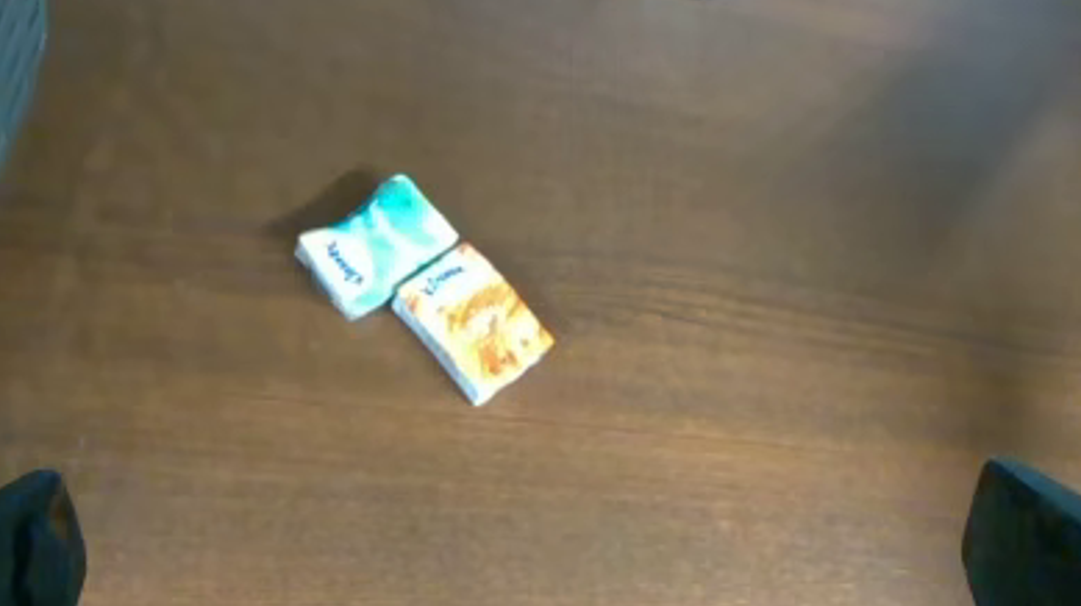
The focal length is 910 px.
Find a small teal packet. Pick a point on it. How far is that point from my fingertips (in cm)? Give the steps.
Where the fingertips would meet: pixel (522, 515), depth ≈ 9.5 cm
Small teal packet: pixel (376, 248), depth ≈ 48.6 cm
Forward = object depth − fingertip depth = 48.6 − 9.5 = 39.1 cm
Right of the fingertips ≈ -8.2 cm
Down from the fingertips ≈ -0.5 cm
Straight-line distance = √(forward² + right² + down²) = √(39.1² + (-8.2)² + (-0.5)²) = 40.0 cm
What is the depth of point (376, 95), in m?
0.577
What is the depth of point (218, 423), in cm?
45.1
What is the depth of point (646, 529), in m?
0.480
